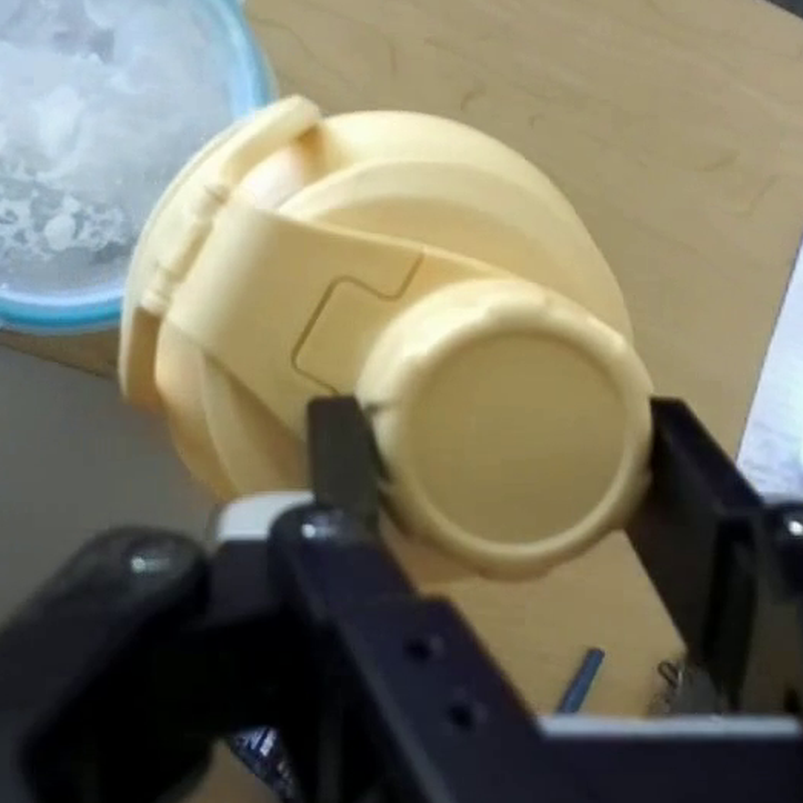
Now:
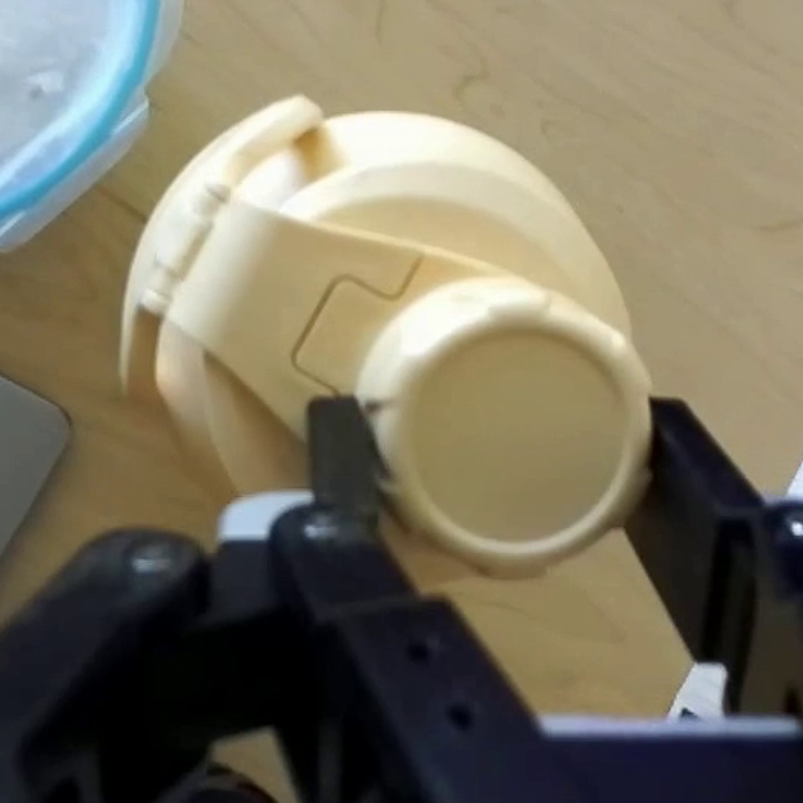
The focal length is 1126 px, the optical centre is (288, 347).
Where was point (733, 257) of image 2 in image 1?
[689, 194]
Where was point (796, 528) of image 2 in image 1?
on the gripper
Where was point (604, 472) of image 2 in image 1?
moved
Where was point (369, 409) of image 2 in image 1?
moved
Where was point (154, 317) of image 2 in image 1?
moved
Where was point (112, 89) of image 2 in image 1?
hidden
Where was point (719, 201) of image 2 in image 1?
[671, 154]
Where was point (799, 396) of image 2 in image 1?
[758, 292]
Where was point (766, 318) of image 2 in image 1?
[723, 237]
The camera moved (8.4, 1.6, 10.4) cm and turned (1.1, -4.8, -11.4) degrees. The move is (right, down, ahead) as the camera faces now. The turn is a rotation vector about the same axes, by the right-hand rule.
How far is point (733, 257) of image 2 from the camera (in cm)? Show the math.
Same point in image 1: (689, 194)
Lens distortion: small
With the camera's turn undone = (689, 194) rotated by (-1.1, 4.8, 11.4) degrees = (819, 305)
Disparity in x = 819 - 733 = 86 px
Pixels from centre = 819 - 288 = 531 px
Depth = (focal length · move right - pixels from centre · move ahead) / disparity = (1126 · 8.4 - 531 · 10.4) / 86 = (9458.4 - 5522.4) / 86 = 3936 / 86 = 45.8 cm
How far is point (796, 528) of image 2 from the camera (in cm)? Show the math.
Same point in image 1: it moves with the camera, so can't triangulate
Estimated depth ≈ 12.5 cm
